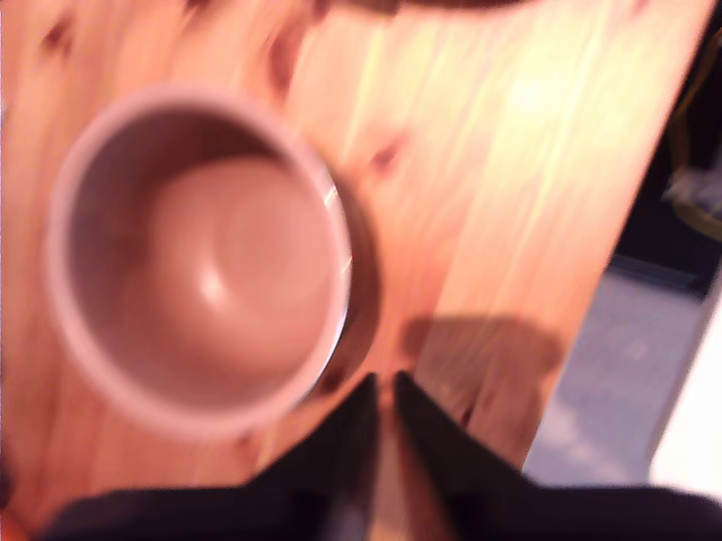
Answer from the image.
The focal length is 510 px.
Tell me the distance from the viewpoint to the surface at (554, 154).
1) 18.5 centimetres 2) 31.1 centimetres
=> 2
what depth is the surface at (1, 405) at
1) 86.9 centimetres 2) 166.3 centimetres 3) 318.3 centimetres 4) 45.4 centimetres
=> 4
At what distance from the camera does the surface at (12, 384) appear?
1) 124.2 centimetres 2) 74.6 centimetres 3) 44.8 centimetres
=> 3
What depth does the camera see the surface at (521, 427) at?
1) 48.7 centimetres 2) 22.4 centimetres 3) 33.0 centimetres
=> 3
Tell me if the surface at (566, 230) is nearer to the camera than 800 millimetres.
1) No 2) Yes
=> 2
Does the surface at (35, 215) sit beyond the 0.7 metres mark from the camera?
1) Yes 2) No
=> 2
